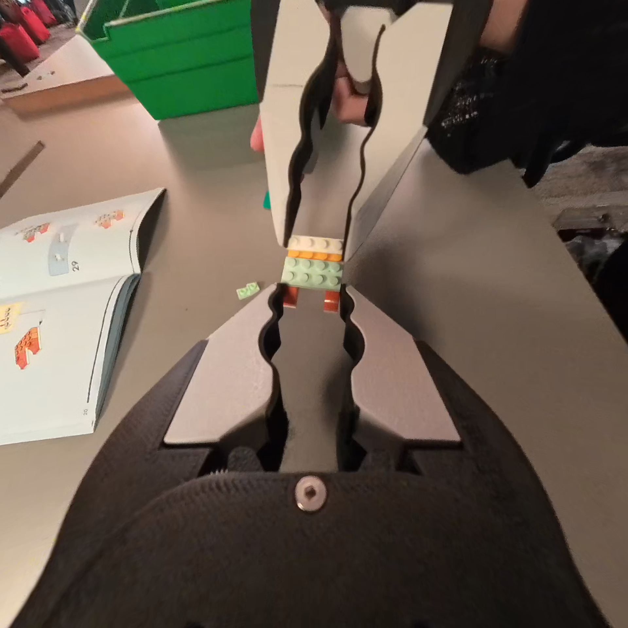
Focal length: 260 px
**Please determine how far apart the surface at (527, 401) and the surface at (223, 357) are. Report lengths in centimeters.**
15.4 cm

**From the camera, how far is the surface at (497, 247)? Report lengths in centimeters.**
18.7 cm

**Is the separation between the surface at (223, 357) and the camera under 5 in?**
yes

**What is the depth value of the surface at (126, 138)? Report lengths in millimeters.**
367 mm

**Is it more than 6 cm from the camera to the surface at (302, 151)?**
yes

